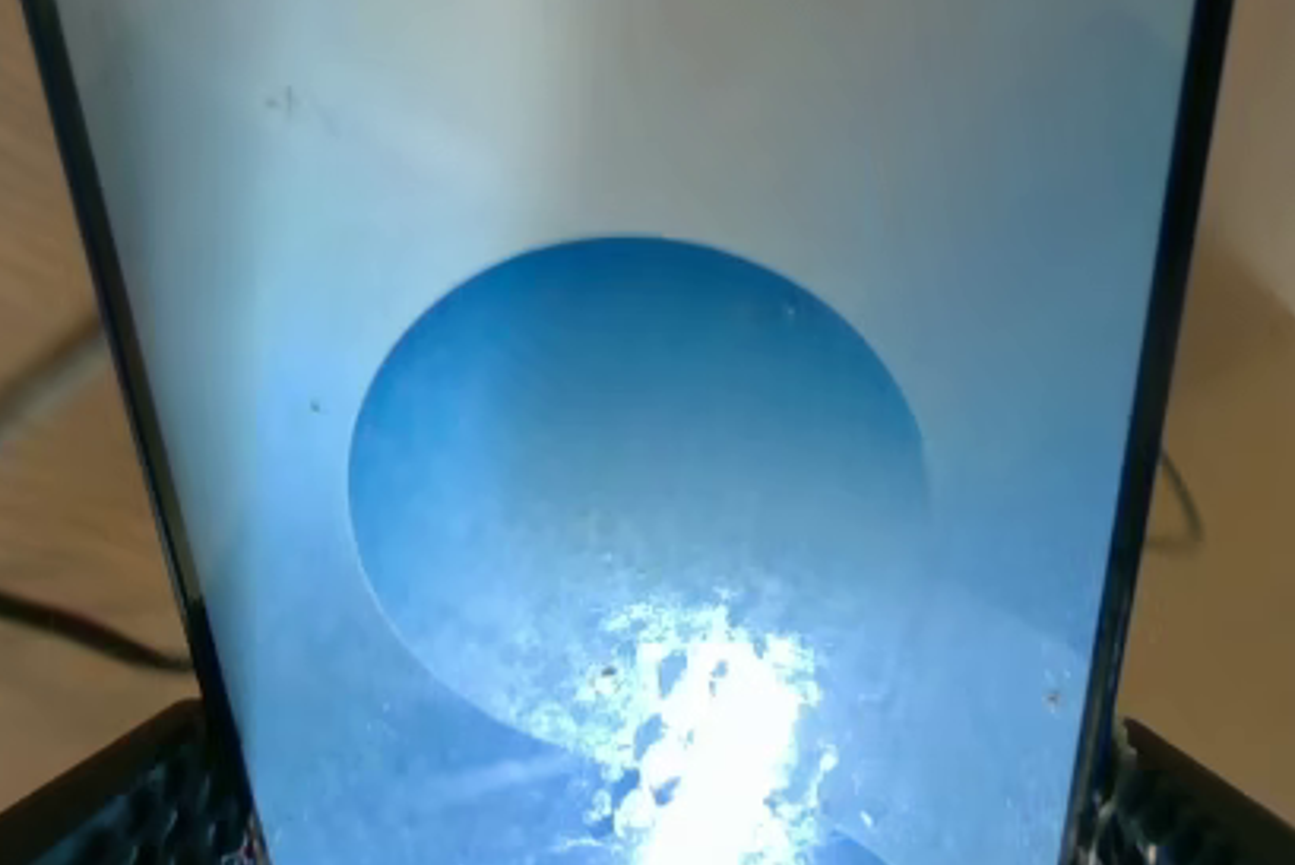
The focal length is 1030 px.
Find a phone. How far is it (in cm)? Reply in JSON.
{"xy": [638, 150], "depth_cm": 6.9}
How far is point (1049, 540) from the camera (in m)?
0.079
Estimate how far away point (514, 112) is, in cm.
6.8
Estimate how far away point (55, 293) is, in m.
0.188
